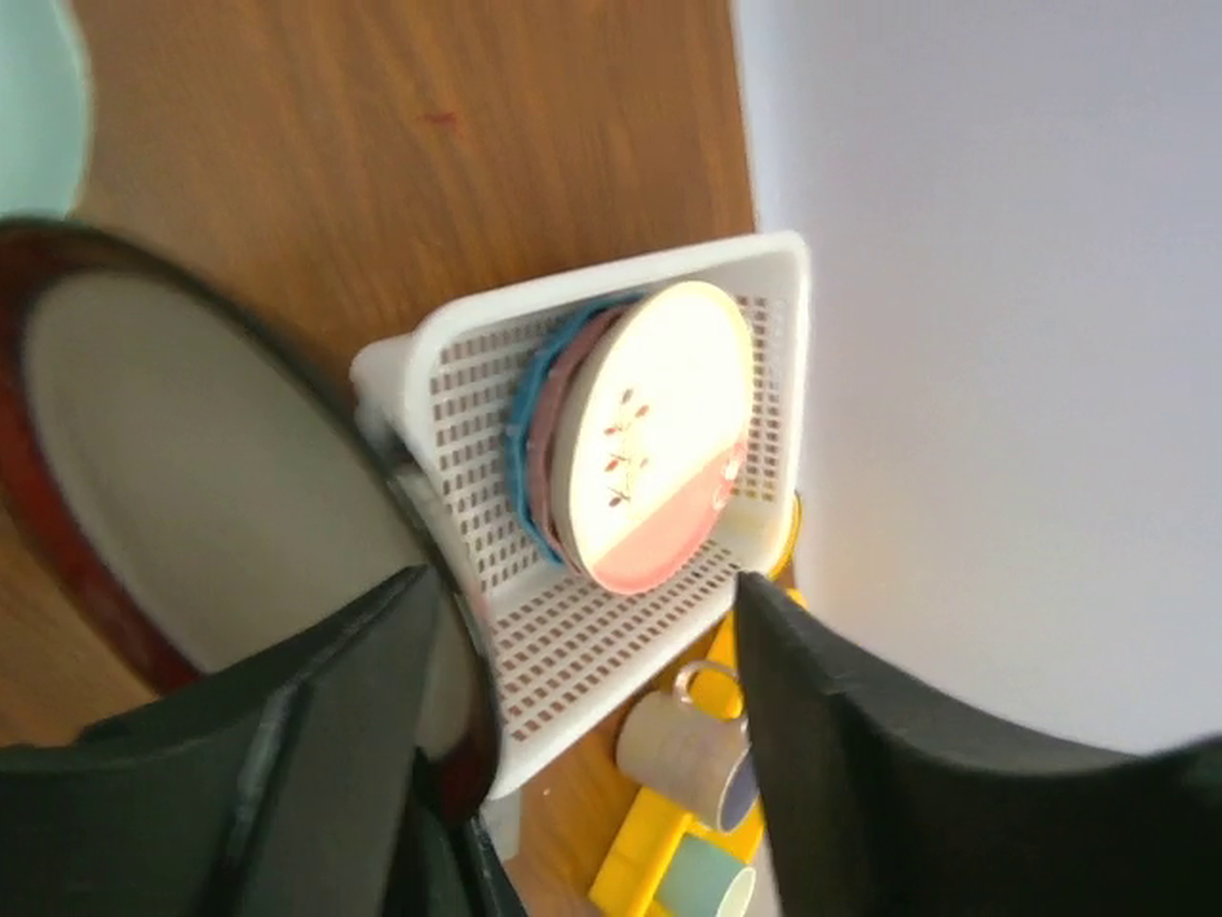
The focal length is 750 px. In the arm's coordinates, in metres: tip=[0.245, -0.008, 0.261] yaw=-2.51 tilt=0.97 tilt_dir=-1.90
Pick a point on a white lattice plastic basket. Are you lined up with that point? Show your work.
White lattice plastic basket: at (579, 648)
Where the gripper would land if it went straight down: (381, 499)
Error right in the picture ≈ 0.205 m
Error up in the picture ≈ -0.204 m
Picture right, in the arm's axes = (cos(yaw), sin(yaw)) = (cos(-2.51), sin(-2.51)) = (-0.807, -0.590)
Picture up, in the arm's axes = (-sin(yaw), cos(yaw)) = (0.590, -0.807)
Move = error right · picture right + error up · picture up = 0.205 · (-0.807, -0.590) + (-0.204) · (0.590, -0.807) = (-0.286, 0.044) m
New position = tip + move = (0.245, -0.008) + (-0.286, 0.044) = (-0.041, 0.036) m
Length of the move = √((-0.286)² + 0.044²) = 0.289 m
Lined up (within 0.02 m)? 0.289 ≥ 0.02, so no
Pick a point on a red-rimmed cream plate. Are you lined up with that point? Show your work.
Red-rimmed cream plate: at (205, 497)
Where the gripper would land if it went straight down: (381, 499)
Error right in the picture ≈ -0.017 m
Error up in the picture ≈ -0.013 m
Picture right, in the arm's axes = (cos(yaw), sin(yaw)) = (cos(-2.51), sin(-2.51)) = (-0.807, -0.590)
Picture up, in the arm's axes = (-sin(yaw), cos(yaw)) = (0.590, -0.807)
Move = error right · picture right + error up · picture up = -0.017 · (-0.807, -0.590) + (-0.013) · (0.590, -0.807) = (0.006, 0.021) m
New position = tip + move = (0.245, -0.008) + (0.006, 0.021) = (0.251, 0.013) m
Length of the move = √(0.006² + 0.021²) = 0.022 m
Lined up (within 0.02 m)? 0.022 ≥ 0.02, so no
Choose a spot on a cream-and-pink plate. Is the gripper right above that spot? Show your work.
Cream-and-pink plate: at (652, 430)
Where the gripper would land if it went straight down: (381, 499)
Error right in the picture ≈ 0.268 m
Error up in the picture ≈ -0.069 m, ignoring height (the point only appears above the landing spot because of the viewpoint)
Picture right, in the arm's axes = (cos(yaw), sin(yaw)) = (cos(-2.51), sin(-2.51)) = (-0.807, -0.590)
Picture up, in the arm's axes = (-sin(yaw), cos(yaw)) = (0.590, -0.807)
Move = error right · picture right + error up · picture up = 0.268 · (-0.807, -0.590) + (-0.069) · (0.590, -0.807) = (-0.257, -0.102) m
New position = tip + move = (0.245, -0.008) + (-0.257, -0.102) = (-0.012, -0.110) m
Length of the move = √((-0.257)² + (-0.102)²) = 0.277 m
Lined up (within 0.02 m)? 0.277 ≥ 0.02, so no
